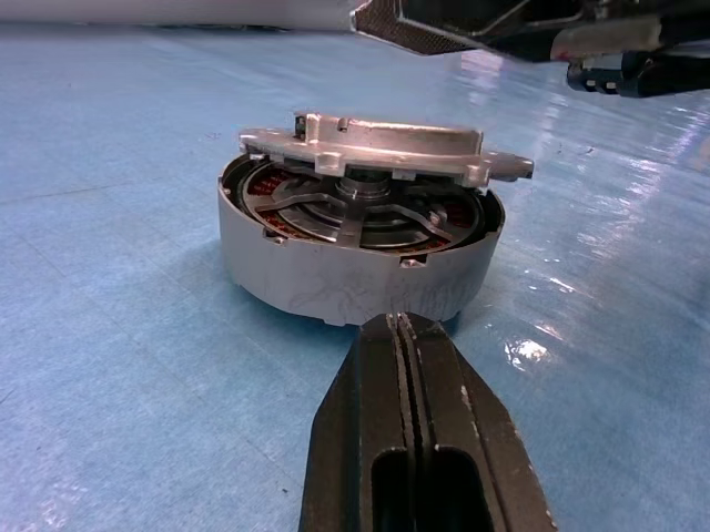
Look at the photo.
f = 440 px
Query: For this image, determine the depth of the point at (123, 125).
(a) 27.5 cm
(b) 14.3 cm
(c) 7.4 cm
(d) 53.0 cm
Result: a
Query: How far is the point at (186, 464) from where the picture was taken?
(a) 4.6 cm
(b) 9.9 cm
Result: b
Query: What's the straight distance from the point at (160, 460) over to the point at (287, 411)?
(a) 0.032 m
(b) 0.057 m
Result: a
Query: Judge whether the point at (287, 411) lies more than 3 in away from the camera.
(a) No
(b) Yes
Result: b
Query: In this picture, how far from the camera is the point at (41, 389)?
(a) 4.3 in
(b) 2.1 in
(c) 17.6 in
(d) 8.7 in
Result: a
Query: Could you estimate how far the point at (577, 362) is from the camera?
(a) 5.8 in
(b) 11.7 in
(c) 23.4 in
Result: a
